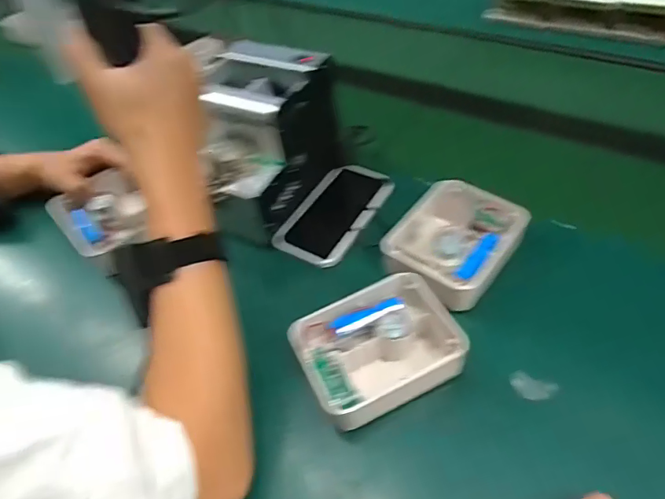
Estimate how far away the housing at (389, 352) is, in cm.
42.5
